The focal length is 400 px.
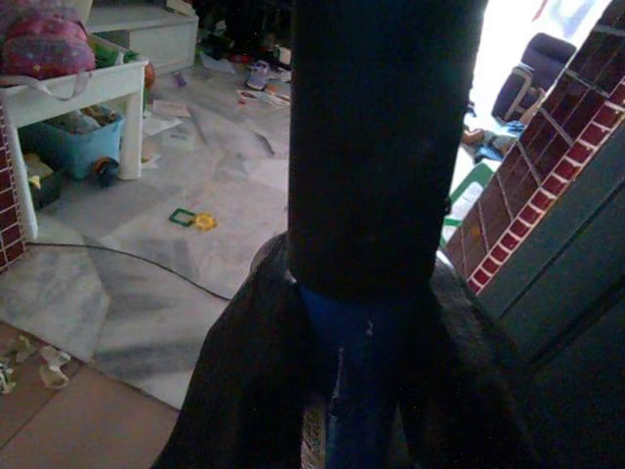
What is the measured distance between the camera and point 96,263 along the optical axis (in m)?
1.062

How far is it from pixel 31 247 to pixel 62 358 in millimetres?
355

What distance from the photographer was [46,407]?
77.9cm

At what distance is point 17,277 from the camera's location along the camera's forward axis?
96.4 cm

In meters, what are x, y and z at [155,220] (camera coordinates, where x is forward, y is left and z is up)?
(1.255, 0.495, 0.031)

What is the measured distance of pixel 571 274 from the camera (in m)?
0.436

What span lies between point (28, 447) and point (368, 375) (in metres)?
0.919

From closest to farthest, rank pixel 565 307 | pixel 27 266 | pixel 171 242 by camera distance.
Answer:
pixel 565 307, pixel 27 266, pixel 171 242

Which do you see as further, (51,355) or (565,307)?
(51,355)

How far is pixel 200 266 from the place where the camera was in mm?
1165

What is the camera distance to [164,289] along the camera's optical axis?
3.485 ft

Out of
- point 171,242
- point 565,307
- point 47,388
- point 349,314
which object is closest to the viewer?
point 349,314

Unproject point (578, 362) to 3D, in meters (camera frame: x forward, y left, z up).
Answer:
(0.462, -0.308, -0.153)

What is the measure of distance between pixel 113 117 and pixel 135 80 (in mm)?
228

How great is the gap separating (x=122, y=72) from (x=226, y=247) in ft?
1.888

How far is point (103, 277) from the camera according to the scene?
103.2 centimetres

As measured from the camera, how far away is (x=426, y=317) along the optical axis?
6.6cm

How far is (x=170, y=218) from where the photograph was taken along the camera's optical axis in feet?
4.208

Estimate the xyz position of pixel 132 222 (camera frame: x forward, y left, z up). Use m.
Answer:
(1.221, 0.554, 0.024)

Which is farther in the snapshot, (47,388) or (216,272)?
(216,272)

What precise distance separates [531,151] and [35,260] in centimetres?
112.3

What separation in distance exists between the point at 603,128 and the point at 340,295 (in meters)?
0.435

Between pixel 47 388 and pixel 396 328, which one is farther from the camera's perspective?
pixel 47 388
